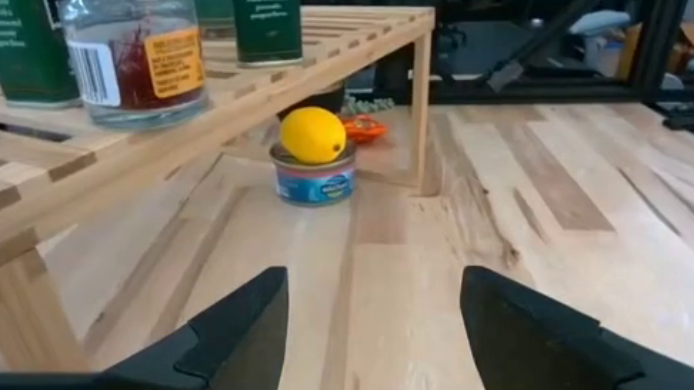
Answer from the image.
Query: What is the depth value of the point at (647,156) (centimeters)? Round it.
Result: 53
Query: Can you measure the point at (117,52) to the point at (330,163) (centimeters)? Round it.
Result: 29
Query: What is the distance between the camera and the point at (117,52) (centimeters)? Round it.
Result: 14
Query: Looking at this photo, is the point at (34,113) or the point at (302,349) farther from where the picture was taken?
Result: point at (302,349)
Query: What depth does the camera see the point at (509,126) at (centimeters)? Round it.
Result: 62
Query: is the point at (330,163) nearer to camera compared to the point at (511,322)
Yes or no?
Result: no
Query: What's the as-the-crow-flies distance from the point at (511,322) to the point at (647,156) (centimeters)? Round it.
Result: 55
